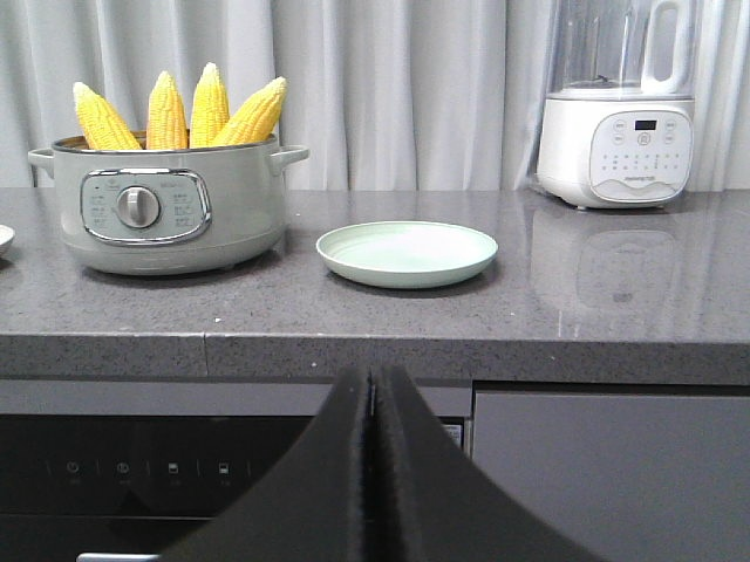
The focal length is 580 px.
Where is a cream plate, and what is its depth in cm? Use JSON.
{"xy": [394, 254], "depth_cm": 66.6}
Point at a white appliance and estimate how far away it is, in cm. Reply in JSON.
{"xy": [615, 145], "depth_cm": 83.7}
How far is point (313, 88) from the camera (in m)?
1.046
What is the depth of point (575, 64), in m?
0.948
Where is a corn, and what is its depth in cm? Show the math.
Pixel: (106, 129)
Endpoints: (83, 131), (115, 111)
Size in pixels = √((115 - 83)² + (131 - 111)²) = 38 px
Real size ≈ 4.2 cm
Depth = focal length × real size / size in pixels = 580 × 4.2 / 38 = 64.1 cm
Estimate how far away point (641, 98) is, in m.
0.840
